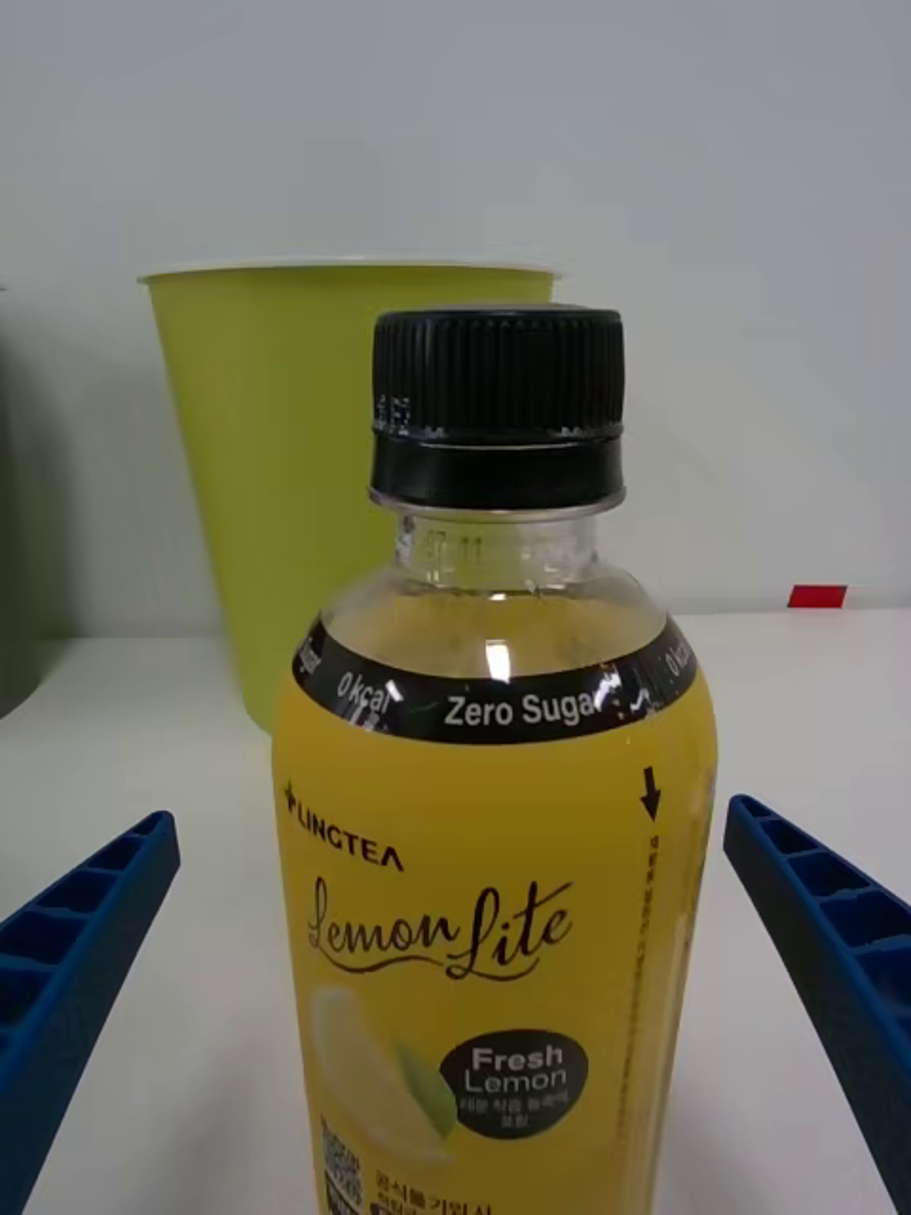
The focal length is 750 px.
(1) Zoomed in at the bottom of this image and scrolling up, which of the cap @ <545, 407> or the yellow-label plastic bottle @ <494, 800> comes into view first?
Solution: The yellow-label plastic bottle
(2) Tearing strips off a print of this image starting at its bottom, which of the cap @ <545, 407> or the yellow-label plastic bottle @ <494, 800> is torn away first?
Solution: The yellow-label plastic bottle
